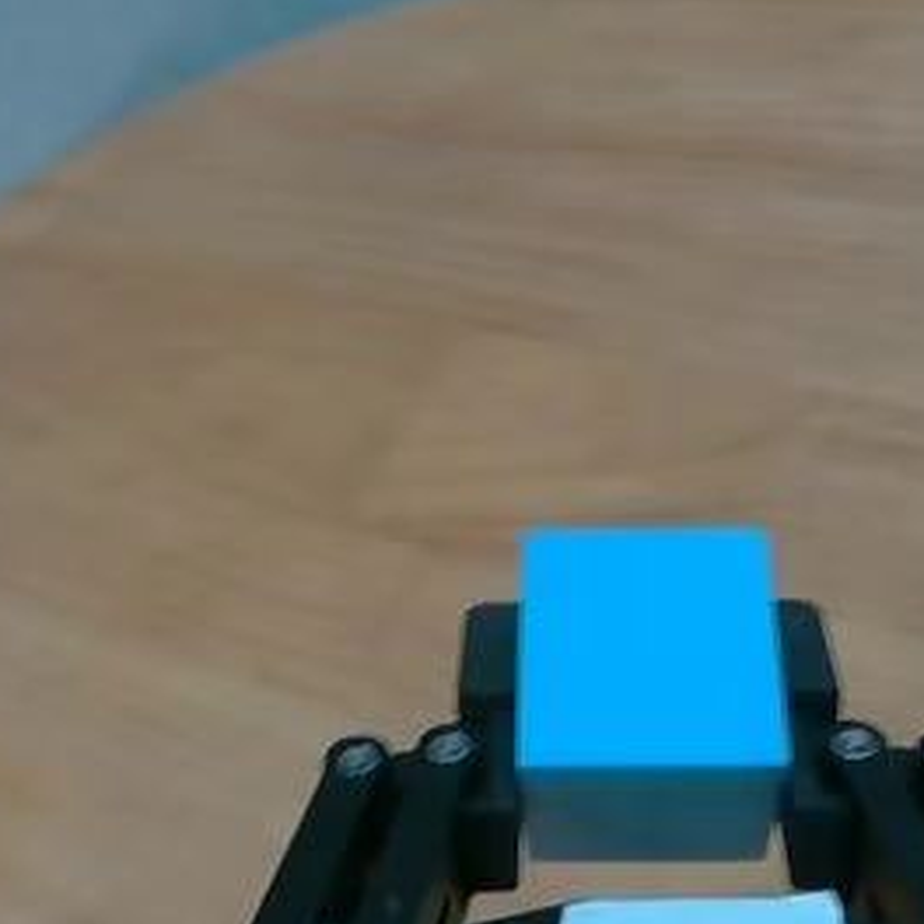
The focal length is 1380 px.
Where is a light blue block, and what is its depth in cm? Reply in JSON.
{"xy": [652, 698], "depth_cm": 14.9}
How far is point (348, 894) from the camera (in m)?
0.133
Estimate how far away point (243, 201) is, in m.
0.484
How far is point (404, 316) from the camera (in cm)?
41.3
